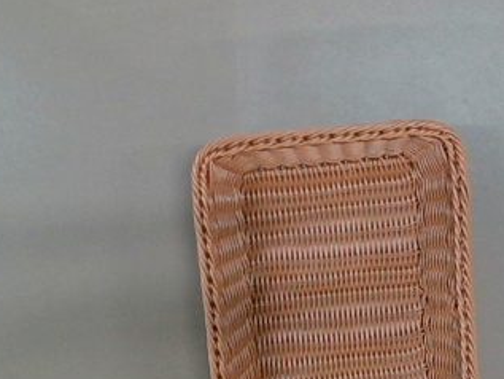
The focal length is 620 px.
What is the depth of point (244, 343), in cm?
59.4
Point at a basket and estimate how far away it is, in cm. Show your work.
Location: (331, 231)
Endpoints: (207, 322), (473, 297)
Size in pixels = √((473 - 207)² + (322 - 297)²) = 267 px
True size ≈ 24.2 cm
Distance from the camera = focal length × true size / size in pixels = 620 × 24.2 / 267 = 56.2 cm
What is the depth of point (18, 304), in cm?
61.6
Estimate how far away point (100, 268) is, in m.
0.614
